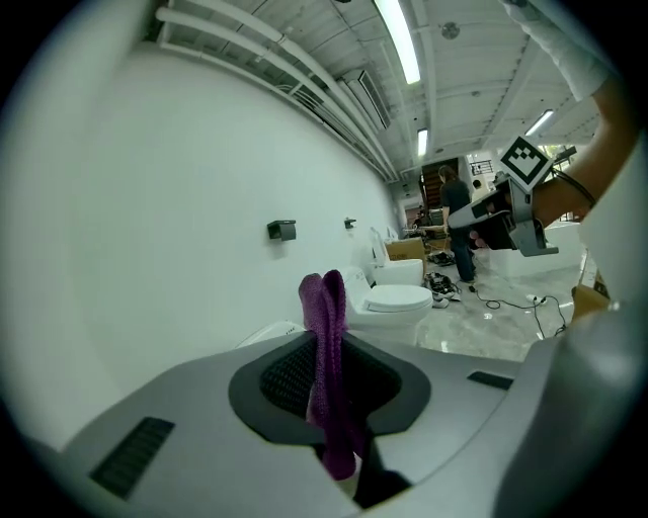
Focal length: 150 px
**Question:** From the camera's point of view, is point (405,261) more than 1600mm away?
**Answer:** yes

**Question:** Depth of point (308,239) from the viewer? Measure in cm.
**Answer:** around 131.3cm

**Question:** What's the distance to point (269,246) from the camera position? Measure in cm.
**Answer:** around 98.7cm

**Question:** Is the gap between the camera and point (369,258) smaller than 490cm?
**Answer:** yes

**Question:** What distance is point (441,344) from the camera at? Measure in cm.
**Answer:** around 91.1cm

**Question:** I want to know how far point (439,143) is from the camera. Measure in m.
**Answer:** around 2.873m

